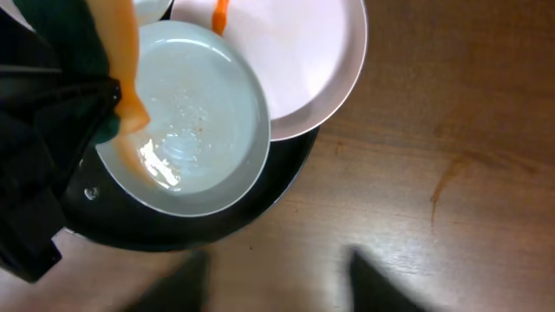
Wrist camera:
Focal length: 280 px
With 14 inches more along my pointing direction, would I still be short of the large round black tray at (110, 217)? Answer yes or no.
no
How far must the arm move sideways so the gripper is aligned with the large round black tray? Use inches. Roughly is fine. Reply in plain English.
7 inches to the left, approximately.
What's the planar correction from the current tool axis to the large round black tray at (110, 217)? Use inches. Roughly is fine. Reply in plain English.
It's 7 inches to the left and 5 inches down.
